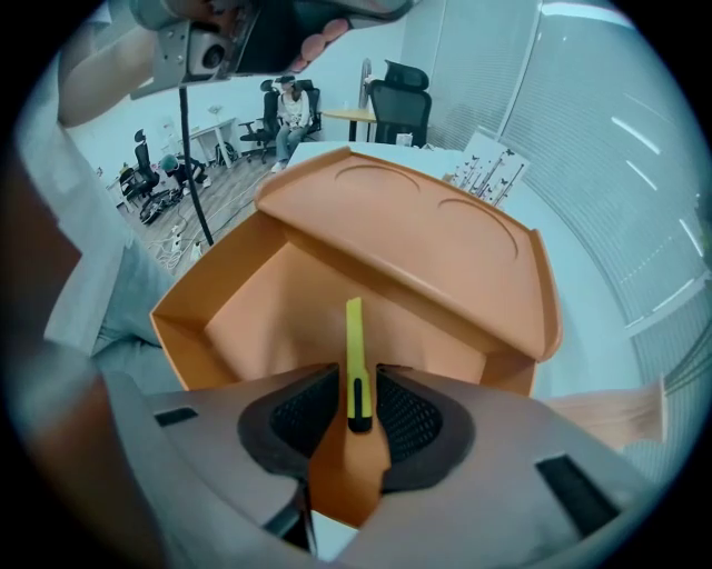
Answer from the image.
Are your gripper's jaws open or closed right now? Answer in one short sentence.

Your gripper's jaws are partly open, with a gap between them.

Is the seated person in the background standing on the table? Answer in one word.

No

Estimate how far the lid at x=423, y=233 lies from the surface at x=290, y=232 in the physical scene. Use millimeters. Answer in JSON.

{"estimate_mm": 120}

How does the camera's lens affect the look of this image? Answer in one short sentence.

The wide-angle fisheye lens curves the scene and leaves dark corners around a round view.

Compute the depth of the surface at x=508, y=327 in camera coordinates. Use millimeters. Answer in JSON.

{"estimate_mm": 80}

